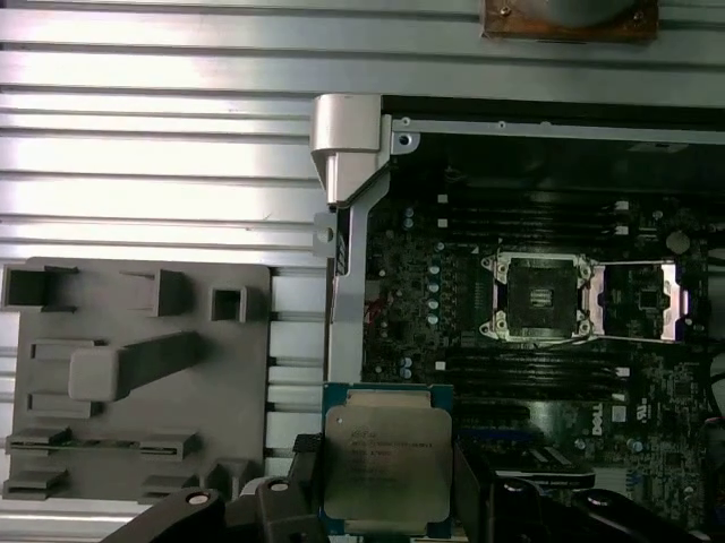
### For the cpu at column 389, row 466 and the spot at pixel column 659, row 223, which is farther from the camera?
the spot at pixel column 659, row 223

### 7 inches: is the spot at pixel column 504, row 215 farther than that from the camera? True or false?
true

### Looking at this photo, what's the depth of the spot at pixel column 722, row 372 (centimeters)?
about 38.3 centimeters

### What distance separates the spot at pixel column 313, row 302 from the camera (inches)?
about 15.7 inches

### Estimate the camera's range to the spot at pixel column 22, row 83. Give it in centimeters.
about 40.8 centimeters

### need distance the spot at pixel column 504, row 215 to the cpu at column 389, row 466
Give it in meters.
about 0.279 meters

